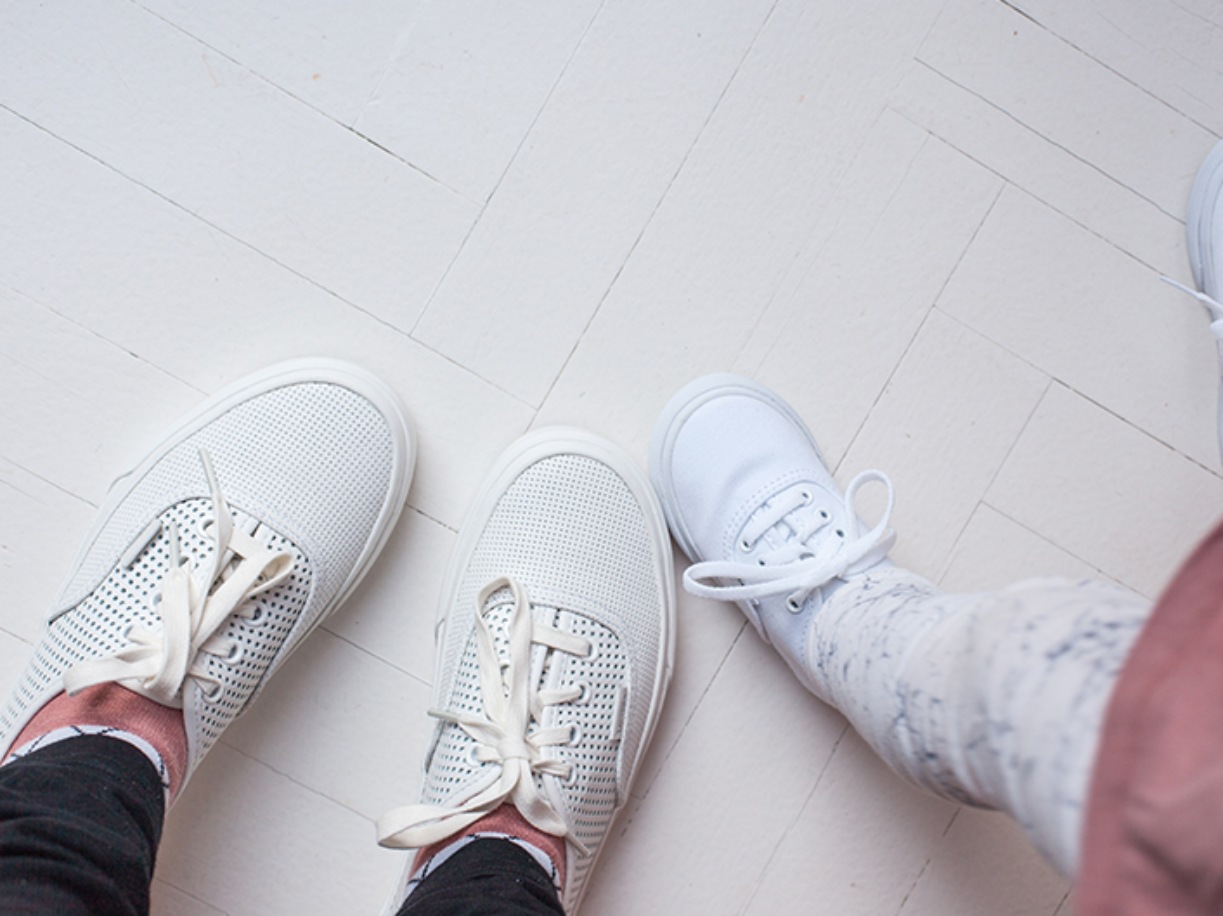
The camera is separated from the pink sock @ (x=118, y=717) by 393 millimetres.
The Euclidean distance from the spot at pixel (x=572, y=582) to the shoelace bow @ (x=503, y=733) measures 68 millimetres.
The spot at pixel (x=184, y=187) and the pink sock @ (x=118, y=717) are 220 millimetres apart.
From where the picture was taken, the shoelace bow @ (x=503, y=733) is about 409 millimetres away.
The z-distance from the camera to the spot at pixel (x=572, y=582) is 435 millimetres.
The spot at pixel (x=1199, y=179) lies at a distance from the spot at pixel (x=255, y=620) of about 450 millimetres.
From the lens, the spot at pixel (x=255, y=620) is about 412 millimetres away.
